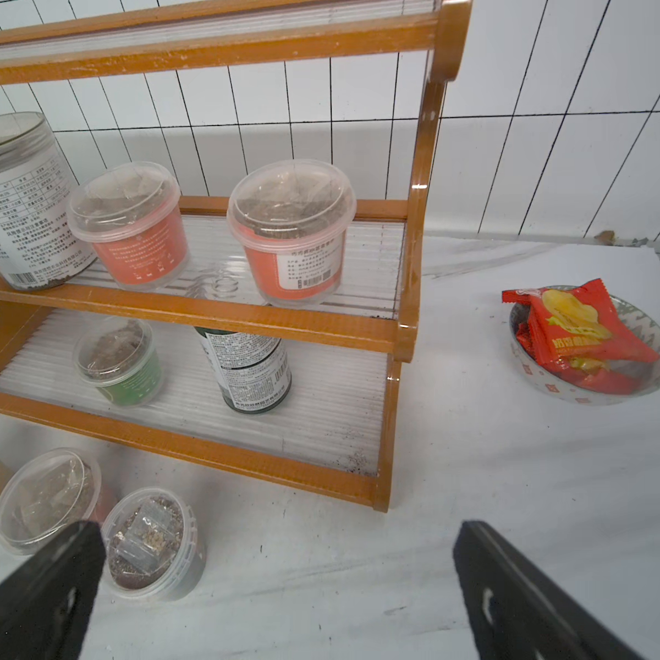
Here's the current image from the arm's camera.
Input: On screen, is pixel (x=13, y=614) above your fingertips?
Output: No.
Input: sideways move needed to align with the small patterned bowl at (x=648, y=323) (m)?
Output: From here, 0.324 metres right.
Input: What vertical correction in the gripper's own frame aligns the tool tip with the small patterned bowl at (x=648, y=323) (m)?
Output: Move the gripper 0.053 metres down.
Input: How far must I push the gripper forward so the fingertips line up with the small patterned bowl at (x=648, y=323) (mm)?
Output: Looks like 236 millimetres.
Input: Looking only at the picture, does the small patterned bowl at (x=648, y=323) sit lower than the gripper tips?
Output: No.
